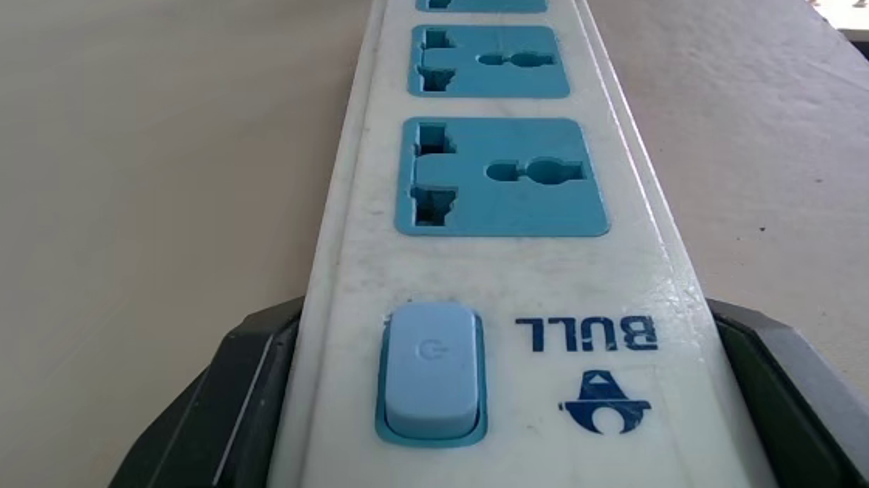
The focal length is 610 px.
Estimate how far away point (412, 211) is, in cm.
9.5
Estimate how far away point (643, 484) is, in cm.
6.4
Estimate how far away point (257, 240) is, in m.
0.15
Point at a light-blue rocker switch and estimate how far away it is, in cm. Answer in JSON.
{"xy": [431, 374], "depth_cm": 7.0}
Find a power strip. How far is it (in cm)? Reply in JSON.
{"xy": [518, 431], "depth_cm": 6.8}
